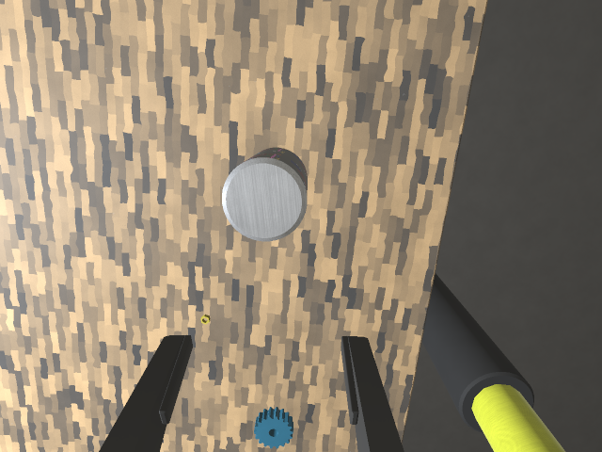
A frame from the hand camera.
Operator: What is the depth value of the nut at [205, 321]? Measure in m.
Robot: About 0.447 m.
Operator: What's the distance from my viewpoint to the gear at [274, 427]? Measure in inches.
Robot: I'd estimate 18.5 in.
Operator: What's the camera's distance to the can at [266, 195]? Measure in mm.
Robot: 283 mm or so.
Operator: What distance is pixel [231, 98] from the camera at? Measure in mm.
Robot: The depth is 381 mm.
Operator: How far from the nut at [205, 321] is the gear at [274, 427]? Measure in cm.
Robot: I get 16.2 cm.
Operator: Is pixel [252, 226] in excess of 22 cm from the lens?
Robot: Yes
